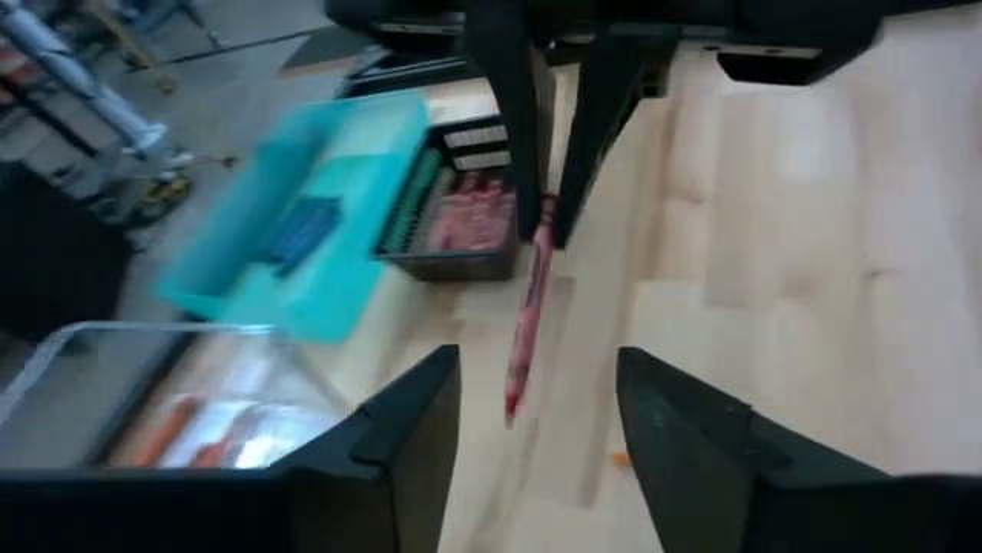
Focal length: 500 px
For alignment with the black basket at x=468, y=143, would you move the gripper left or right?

left

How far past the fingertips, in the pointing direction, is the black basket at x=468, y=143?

370 mm

